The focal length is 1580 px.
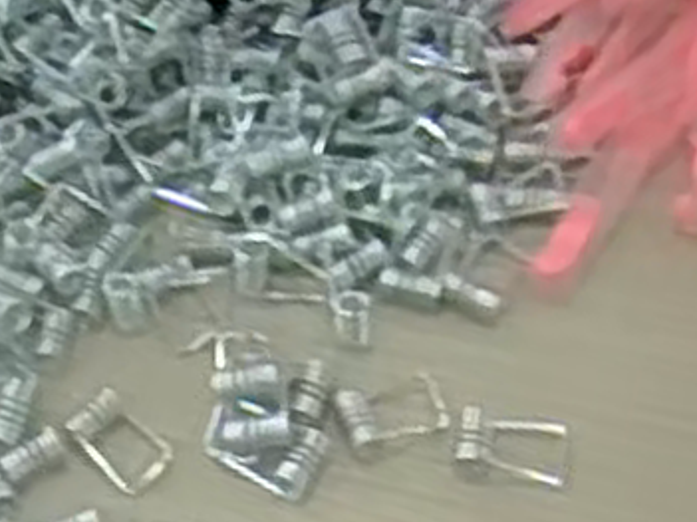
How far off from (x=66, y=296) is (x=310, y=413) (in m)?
0.06

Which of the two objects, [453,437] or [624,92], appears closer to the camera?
[453,437]

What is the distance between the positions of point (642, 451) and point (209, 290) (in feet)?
0.33

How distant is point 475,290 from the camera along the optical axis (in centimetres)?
36.4

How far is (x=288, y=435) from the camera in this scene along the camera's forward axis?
1.092 ft

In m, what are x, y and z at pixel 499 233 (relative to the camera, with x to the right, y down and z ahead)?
(0.035, -0.007, 0.373)

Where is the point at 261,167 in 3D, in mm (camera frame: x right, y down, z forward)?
(-21, -22, 372)

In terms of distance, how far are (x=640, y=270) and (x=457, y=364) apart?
0.167 ft

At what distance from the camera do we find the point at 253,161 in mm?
373

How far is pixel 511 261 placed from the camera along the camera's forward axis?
0.37 metres

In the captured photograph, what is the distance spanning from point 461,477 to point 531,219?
7.0 cm

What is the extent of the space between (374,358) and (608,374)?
0.05 m

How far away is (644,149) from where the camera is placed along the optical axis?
1.277 ft

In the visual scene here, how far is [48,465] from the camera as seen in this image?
0.33 meters

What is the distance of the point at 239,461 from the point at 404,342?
0.161 ft

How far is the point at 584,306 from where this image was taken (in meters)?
0.36

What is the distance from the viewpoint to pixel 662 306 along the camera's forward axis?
36.7 cm

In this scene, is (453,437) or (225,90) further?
(225,90)

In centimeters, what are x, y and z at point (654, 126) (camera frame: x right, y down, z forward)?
(7.3, -3.3, 39.1)

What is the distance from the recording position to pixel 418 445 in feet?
1.11
